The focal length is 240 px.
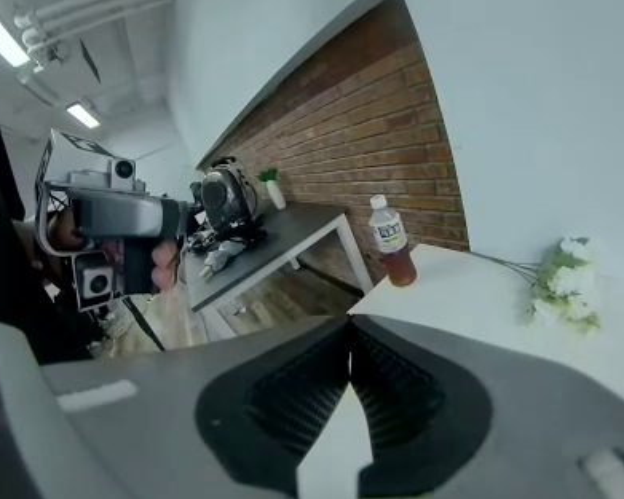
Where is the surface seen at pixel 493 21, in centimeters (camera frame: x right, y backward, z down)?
(25.4, -18.2, -31.8)

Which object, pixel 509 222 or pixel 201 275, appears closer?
pixel 509 222

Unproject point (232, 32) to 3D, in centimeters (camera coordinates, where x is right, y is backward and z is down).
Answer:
(-42.6, -84.0, -98.5)

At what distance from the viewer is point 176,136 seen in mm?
4417

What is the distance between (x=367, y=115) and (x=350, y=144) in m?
0.170

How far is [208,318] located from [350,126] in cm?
97.7

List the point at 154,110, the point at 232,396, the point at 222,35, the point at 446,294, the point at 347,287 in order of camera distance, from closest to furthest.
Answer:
the point at 232,396, the point at 446,294, the point at 222,35, the point at 347,287, the point at 154,110

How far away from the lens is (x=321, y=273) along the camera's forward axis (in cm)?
205.2

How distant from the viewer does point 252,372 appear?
0.068 metres

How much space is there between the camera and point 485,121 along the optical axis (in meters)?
0.297

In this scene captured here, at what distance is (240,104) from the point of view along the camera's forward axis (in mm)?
1182

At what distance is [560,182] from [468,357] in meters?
0.407

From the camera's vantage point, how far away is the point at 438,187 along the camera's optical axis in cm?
66.9

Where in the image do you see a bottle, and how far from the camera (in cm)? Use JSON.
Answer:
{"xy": [390, 243], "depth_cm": 46.9}

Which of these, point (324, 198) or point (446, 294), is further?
point (324, 198)

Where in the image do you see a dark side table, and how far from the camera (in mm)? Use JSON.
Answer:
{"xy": [278, 233], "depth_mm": 1249}

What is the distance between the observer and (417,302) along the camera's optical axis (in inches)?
18.78

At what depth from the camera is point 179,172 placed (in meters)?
4.700

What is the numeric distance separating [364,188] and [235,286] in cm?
67.5
